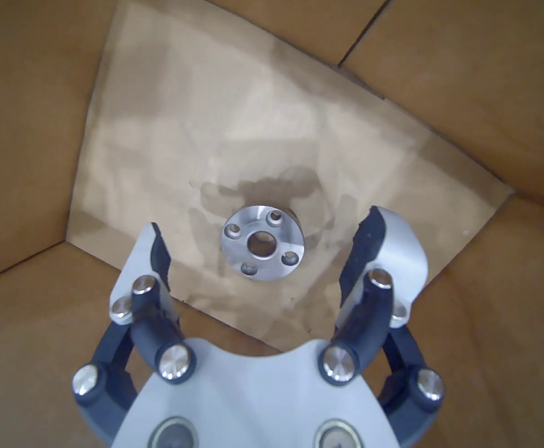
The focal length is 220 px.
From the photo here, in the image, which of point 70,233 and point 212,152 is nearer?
point 212,152

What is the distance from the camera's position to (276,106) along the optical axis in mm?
130

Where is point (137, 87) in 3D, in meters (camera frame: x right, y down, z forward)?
(-0.091, -0.091, 0.132)

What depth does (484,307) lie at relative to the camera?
0.412 ft

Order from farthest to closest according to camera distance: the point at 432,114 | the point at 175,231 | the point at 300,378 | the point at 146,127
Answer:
the point at 175,231
the point at 146,127
the point at 432,114
the point at 300,378

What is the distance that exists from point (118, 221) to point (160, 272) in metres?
0.112

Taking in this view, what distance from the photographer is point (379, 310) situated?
73mm

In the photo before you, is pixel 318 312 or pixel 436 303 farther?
pixel 318 312

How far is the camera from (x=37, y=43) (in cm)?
8.8

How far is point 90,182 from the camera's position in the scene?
15.9 cm

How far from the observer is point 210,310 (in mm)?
198

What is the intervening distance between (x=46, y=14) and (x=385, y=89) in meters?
0.182

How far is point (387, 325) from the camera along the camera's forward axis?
71 millimetres

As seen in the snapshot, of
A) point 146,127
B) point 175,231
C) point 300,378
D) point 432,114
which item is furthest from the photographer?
point 175,231

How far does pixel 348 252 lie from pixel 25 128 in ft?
0.723

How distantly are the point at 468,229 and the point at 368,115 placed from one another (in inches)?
4.35

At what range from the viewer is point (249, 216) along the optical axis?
0.446 feet

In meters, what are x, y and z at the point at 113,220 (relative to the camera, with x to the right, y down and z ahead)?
(-0.133, -0.003, 0.171)

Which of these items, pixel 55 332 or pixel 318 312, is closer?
pixel 55 332

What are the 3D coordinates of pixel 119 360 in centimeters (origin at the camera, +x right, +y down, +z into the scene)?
(-5.4, 4.9, 7.3)

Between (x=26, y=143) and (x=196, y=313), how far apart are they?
17.4cm

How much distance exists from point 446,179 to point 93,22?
24.3 centimetres

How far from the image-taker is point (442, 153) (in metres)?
0.133
